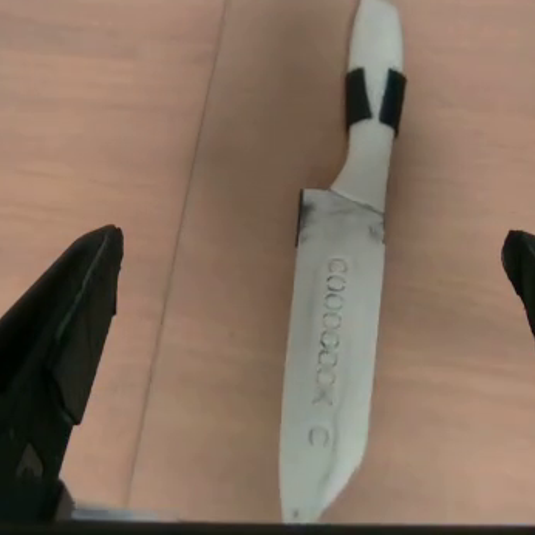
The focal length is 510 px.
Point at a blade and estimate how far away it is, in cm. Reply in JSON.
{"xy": [340, 212], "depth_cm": 26.6}
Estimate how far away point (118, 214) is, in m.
0.289
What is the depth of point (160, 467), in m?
0.253
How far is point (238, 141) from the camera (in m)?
0.297
